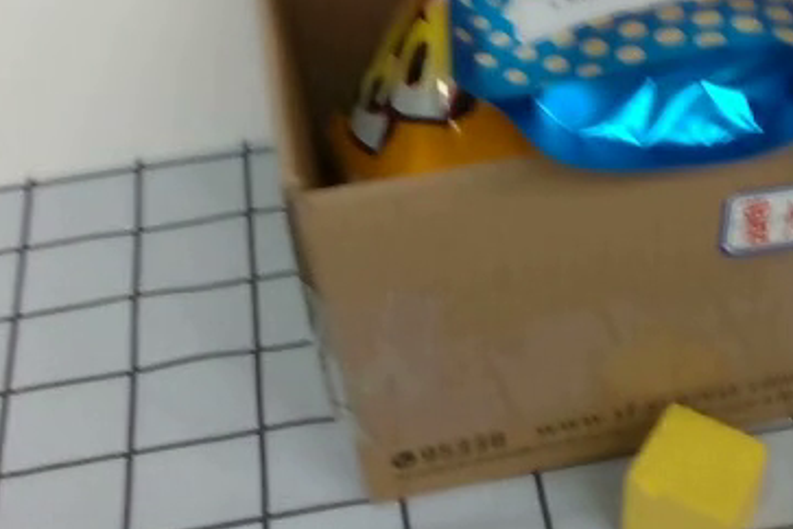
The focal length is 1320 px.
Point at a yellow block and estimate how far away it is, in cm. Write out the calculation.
Location: (695, 488)
Opposite edges: (629, 464), (751, 517)
Size in the image = √((751 - 629)² + (517 - 464)²) = 133 px
Actual size ≈ 4.3 cm
Distance = focal length · actual size / size in the image = 1320 · 4.3 / 133 = 42.7 cm
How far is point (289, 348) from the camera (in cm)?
52.9
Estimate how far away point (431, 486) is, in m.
0.469
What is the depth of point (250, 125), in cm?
61.7
